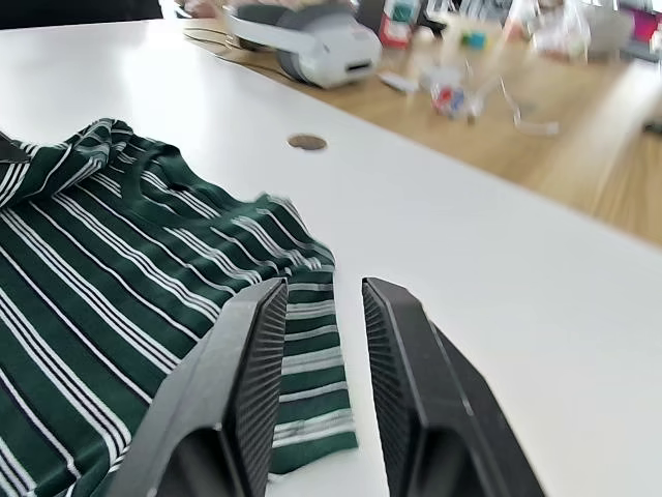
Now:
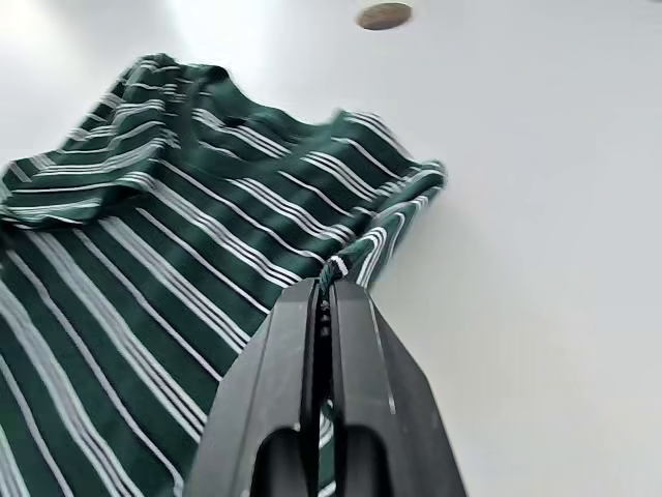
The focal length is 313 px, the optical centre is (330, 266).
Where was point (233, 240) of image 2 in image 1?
[158, 273]
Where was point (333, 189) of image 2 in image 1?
[251, 244]
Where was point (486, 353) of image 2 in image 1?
[350, 367]
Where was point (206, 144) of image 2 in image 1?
[148, 198]
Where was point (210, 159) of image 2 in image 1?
[150, 210]
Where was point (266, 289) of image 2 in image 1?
[183, 311]
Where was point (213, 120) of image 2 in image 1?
[159, 183]
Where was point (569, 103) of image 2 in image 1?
[420, 214]
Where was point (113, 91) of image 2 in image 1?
[65, 139]
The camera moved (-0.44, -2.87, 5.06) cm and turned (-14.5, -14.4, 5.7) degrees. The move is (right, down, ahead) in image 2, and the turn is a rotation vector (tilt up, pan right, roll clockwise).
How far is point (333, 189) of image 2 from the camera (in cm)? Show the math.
Same point in image 1: (251, 244)
Lens distortion: small
Without the rotation = (251, 244) rotated by (14.5, 14.4, -5.7) degrees = (324, 167)
Shift in y = 167 - 189 = -22 px
Pixels from centre = 167 - 266 = -99 px
Depth = (focal length · move down - pixels from centre · move ahead) / shift = (313 · (-2.87) - (-99) · 5.06) / (-22) = (-898.31 - (-500.94)) / (-22) = -397.37 / (-22) = 18.1 cm
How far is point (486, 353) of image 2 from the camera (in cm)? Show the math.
Same point in image 1: (350, 367)
Lens distortion: small
Without the rotation = (350, 367) rotated by (14.5, 14.4, -5.7) degrees = (436, 281)
Shift in y = 281 - 353 = -72 px
Pixels from centre = 281 - 266 = 15 px
Depth = (focal length · move down - pixels from centre · move ahead) / shift = (313 · (-2.87) - 15 · 5.06) / (-72) = (-898.31 - 75.9) / (-72) = -974.21 / (-72) = 13.5 cm
